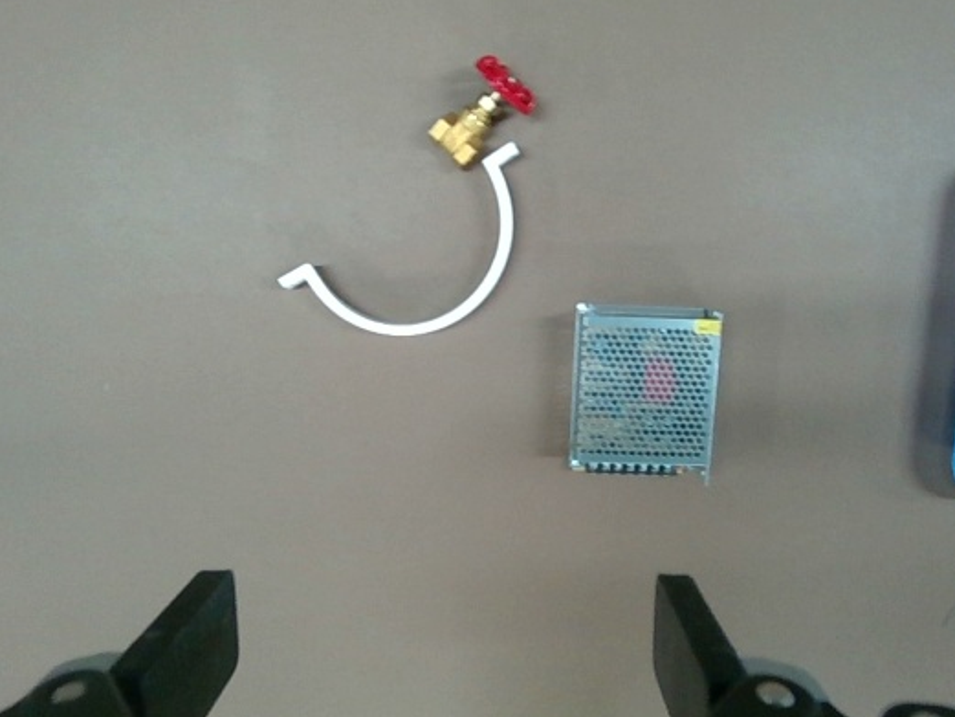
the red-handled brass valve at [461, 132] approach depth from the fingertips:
14.1 inches.
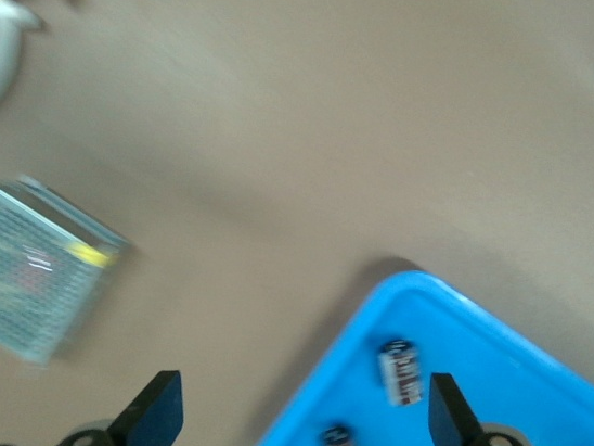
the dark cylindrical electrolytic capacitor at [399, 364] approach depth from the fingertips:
6.8 inches.
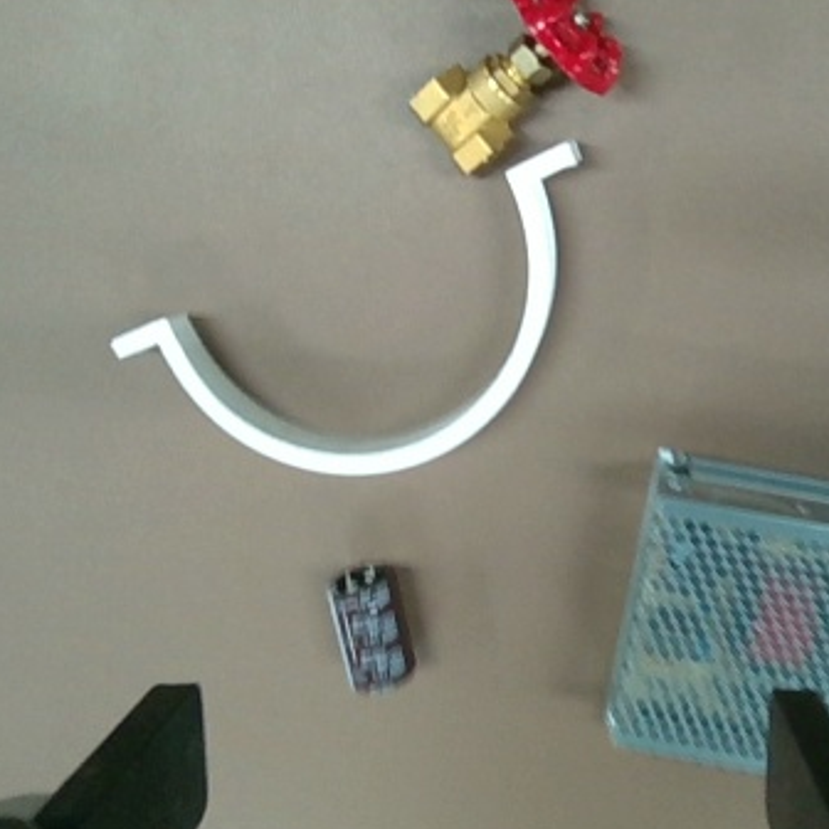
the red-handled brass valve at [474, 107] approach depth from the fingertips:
7.5 inches.
